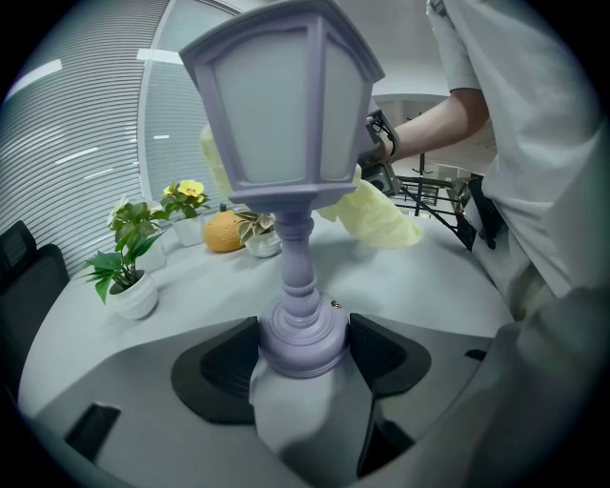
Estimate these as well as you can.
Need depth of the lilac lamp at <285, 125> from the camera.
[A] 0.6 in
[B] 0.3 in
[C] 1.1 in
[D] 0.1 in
C
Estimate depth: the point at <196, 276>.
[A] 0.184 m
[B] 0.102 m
A
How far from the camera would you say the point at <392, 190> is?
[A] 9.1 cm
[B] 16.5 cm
B
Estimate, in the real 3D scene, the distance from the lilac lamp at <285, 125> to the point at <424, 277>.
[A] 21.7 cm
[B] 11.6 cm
A
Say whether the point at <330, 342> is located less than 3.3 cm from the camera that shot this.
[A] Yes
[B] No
B
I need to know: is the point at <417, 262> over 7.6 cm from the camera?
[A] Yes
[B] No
A
